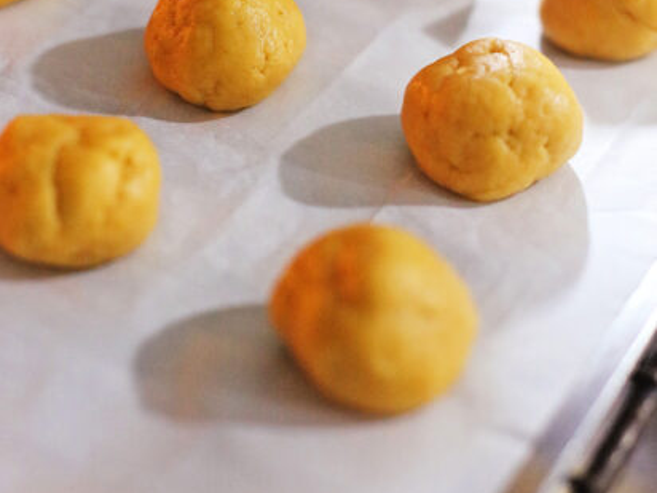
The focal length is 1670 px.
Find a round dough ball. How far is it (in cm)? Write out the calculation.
Position in the image: (375, 318)
Opposite edges: (286, 270), (463, 366)
Size in the image = sqrt((463 - 286)^2 + (366 - 270)^2) = 201 px
Actual size: about 3.4 cm
Distance from the camera = focal length * actual size / size in the image = 1670 * 3.4 / 201 = 28.2 cm
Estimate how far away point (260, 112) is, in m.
0.34
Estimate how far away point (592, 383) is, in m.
0.29
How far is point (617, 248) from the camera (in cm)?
30.7
